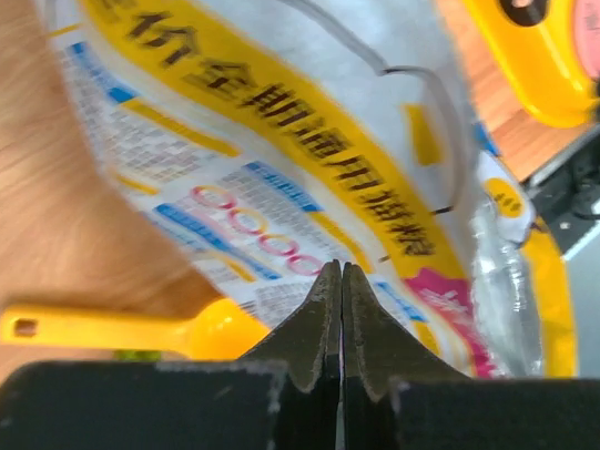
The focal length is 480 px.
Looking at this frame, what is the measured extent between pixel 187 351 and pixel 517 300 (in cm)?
24.6

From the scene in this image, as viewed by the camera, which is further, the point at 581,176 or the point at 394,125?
the point at 581,176

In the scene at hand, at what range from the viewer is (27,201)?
0.310 meters

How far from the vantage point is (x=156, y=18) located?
0.375 feet

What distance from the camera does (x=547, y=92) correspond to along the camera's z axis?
1.412ft

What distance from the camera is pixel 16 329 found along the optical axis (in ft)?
1.010

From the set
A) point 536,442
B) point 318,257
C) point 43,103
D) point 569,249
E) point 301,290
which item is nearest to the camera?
point 536,442

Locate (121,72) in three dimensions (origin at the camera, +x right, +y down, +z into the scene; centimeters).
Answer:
(-5.0, -4.3, 13.8)

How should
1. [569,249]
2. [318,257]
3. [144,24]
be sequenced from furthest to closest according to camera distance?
[569,249] → [318,257] → [144,24]

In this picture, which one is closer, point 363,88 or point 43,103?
point 363,88

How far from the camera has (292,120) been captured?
0.452 ft

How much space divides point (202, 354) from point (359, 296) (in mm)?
242

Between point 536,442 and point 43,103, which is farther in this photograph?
point 43,103

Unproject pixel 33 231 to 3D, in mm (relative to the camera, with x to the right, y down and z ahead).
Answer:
(-166, 4, 316)

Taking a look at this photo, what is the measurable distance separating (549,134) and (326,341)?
18.77 inches

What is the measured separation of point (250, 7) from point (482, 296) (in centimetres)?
9.9

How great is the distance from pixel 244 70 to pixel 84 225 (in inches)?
9.52

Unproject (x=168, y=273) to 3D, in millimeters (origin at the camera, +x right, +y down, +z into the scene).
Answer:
(-94, 35, 356)

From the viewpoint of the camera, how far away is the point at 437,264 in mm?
168

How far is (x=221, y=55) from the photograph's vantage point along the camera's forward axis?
120 mm

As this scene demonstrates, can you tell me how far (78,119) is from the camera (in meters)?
0.308

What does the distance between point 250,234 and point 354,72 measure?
117 mm

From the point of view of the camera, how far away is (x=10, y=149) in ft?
0.981
